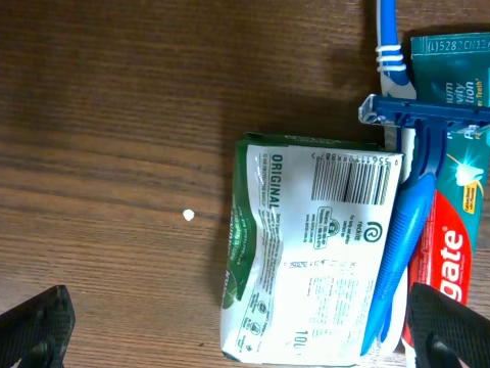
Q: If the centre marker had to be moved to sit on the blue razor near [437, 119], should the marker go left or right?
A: right
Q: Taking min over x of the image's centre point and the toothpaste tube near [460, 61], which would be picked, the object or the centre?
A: the centre
